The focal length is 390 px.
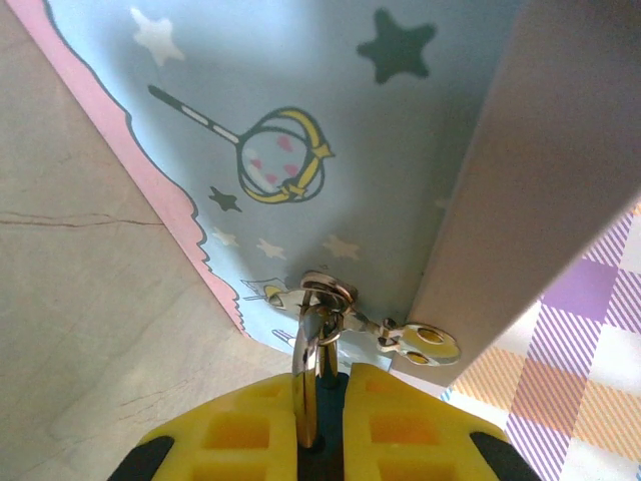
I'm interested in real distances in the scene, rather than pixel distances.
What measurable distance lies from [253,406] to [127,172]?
51 mm

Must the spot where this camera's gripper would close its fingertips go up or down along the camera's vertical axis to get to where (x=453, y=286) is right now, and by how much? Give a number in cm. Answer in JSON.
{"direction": "up", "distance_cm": 2.9}

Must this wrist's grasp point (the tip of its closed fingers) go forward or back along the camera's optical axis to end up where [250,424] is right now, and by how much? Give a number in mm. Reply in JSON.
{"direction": "back", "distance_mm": 24}

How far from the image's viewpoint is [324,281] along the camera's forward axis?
7.8 cm

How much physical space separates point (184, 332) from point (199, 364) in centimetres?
2.1

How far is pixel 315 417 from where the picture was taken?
74mm

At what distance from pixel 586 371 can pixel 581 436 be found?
9.4cm

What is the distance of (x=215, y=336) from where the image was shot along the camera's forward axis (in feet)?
0.453

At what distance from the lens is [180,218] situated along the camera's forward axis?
86mm

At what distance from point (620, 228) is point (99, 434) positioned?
0.742m

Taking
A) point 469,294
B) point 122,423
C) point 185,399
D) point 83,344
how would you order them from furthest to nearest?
point 185,399 → point 122,423 → point 83,344 → point 469,294

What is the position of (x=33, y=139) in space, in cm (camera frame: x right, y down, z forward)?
(-4.2, -1.5, 5.8)

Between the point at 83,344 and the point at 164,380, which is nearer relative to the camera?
the point at 83,344

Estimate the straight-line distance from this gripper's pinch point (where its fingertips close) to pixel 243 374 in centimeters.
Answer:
9.4

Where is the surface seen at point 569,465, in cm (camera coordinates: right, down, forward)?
(37.5, 32.9, 57.3)

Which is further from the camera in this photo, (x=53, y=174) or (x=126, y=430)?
(x=126, y=430)

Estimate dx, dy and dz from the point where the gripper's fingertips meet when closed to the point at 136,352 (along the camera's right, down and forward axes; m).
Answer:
(-0.046, -0.007, 0.005)

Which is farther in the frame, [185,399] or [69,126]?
[185,399]

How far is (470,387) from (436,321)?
0.636 m

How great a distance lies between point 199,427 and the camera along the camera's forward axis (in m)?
0.067

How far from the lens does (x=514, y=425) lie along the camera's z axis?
23.57 inches

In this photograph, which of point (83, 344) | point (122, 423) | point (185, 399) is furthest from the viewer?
point (185, 399)

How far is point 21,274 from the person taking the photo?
0.063 metres

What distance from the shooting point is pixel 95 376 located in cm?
8.7

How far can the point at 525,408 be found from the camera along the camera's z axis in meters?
0.599

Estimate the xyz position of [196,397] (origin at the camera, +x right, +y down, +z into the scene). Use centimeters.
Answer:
(-4.2, 5.5, 13.9)

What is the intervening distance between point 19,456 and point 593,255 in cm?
72.9
